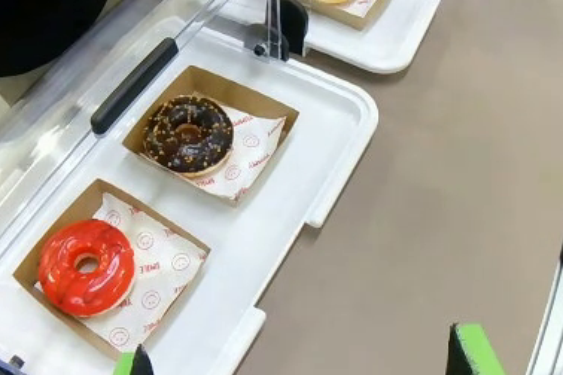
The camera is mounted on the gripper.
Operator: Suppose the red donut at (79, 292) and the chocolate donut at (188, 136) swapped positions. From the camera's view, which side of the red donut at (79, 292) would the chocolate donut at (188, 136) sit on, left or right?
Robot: left
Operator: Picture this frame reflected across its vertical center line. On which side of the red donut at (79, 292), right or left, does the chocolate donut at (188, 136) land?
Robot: left
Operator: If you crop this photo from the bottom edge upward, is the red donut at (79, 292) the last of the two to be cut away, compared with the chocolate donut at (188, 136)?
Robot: no
